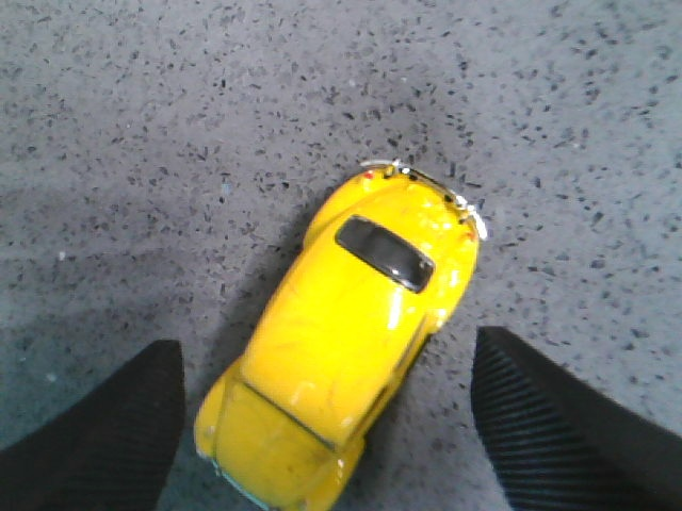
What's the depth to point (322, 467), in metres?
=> 0.140 metres.
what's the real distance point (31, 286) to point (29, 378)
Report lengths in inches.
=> 1.3 inches.
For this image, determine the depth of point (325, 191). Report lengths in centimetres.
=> 16.6 centimetres.
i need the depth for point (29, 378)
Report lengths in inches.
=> 7.5 inches.
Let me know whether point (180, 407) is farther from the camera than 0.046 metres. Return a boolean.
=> True
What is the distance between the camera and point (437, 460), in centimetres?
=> 16.0 centimetres.
